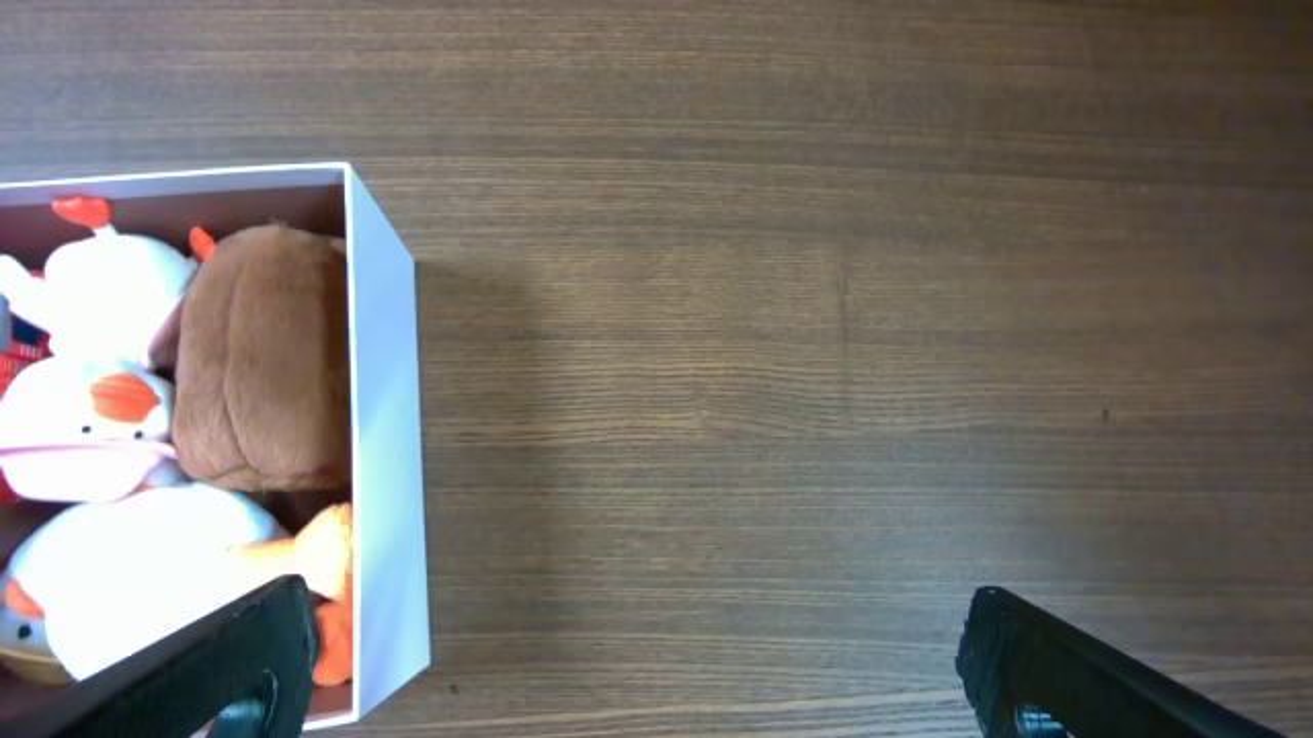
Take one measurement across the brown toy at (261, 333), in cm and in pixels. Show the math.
True span ≈ 9.8 cm
Edge pixels: (261, 226), (261, 490)
Apparent span = 490 − 226 = 264 px
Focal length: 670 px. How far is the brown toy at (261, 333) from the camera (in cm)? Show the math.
Distance from the camera = focal length × true span / apparent span = 670 × 9.8 / 264 = 24.9 cm
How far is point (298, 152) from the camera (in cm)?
34.1
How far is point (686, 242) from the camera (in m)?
0.344
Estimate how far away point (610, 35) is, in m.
0.372
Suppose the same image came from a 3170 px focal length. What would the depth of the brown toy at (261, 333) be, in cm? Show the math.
Distance from the camera = focal length × true span / apparent span = 3170 × 9.8 / 264 = 117.7 cm
